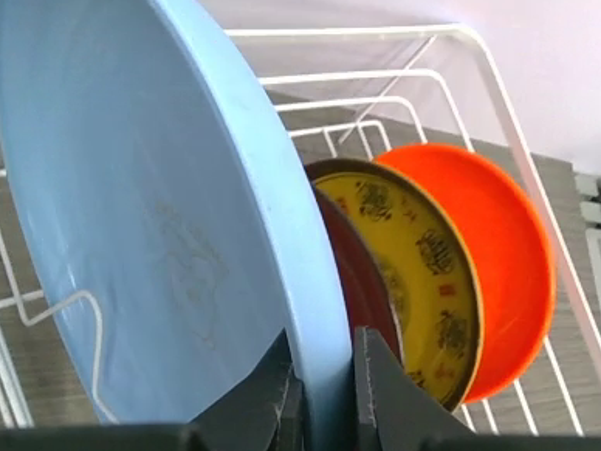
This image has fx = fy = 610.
farther of the spot at pixel [265, 320] and the spot at pixel [45, 154] = The spot at pixel [45, 154]
the spot at pixel [41, 234] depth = 25.0cm
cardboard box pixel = Not in the image
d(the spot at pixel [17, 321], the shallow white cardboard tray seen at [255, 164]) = Not in this picture
range to the light blue plate seen at [154, 186] = 19.9cm
